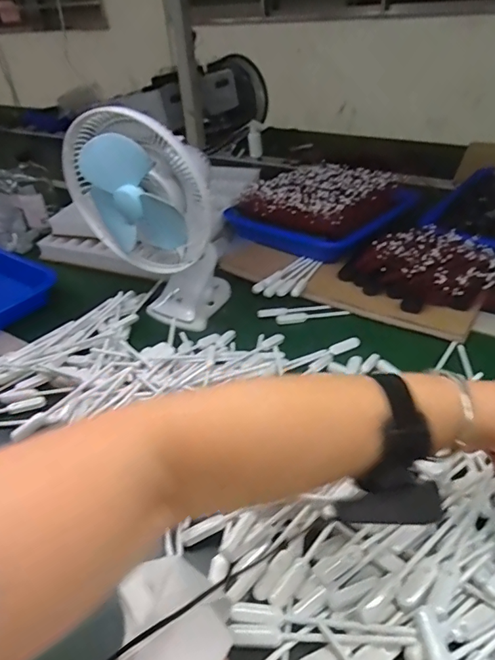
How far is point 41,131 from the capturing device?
2.175 meters

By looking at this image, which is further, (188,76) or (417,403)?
(188,76)

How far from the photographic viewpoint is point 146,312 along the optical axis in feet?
2.489

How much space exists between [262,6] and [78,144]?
225.1 cm

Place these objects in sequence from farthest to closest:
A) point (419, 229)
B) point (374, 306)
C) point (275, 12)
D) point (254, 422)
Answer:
point (275, 12) > point (419, 229) > point (374, 306) > point (254, 422)

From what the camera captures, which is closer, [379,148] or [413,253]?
[413,253]

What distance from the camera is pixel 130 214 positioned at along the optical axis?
60.7 cm

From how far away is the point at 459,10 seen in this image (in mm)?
2168

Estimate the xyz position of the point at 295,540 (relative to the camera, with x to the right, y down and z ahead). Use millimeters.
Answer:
(42, 186, 415)

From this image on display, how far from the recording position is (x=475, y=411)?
0.310 metres

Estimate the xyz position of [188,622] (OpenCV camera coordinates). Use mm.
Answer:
(-39, 192, 309)

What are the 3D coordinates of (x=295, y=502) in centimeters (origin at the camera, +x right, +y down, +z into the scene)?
(4.4, 15.8, 43.0)

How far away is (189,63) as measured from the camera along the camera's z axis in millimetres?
1331

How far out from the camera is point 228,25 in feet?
7.498

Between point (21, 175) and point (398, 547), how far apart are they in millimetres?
1079

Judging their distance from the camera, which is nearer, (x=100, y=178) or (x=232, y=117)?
(x=100, y=178)

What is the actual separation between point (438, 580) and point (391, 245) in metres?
0.530

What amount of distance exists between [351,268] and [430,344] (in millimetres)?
186

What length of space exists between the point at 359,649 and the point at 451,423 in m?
0.192

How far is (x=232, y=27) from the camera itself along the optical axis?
2.281 metres

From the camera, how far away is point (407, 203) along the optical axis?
0.937m

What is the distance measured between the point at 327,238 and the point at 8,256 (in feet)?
2.050

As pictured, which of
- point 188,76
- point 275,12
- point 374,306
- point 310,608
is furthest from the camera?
point 275,12
